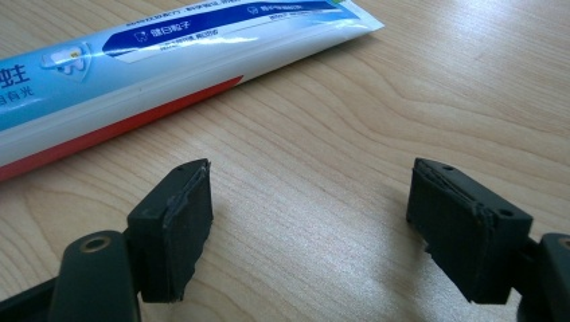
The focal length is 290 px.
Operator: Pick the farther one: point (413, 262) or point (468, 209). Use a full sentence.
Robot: Of point (413, 262) and point (468, 209), the more distant from the viewpoint is point (413, 262).
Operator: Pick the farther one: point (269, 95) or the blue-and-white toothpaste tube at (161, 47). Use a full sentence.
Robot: Of point (269, 95) and the blue-and-white toothpaste tube at (161, 47), the more distant from the viewpoint is point (269, 95).
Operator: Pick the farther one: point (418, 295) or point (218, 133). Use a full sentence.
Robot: Of point (418, 295) and point (218, 133), the more distant from the viewpoint is point (218, 133).
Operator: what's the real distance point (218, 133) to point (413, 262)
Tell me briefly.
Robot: Going straight from point (218, 133) to point (413, 262) covers 0.089 m.
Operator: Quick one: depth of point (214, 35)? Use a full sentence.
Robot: In this image, the depth of point (214, 35) is roughly 0.116 m.
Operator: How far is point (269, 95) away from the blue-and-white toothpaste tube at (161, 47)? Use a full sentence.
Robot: The Euclidean distance from point (269, 95) to the blue-and-white toothpaste tube at (161, 47) measures 0.048 m.
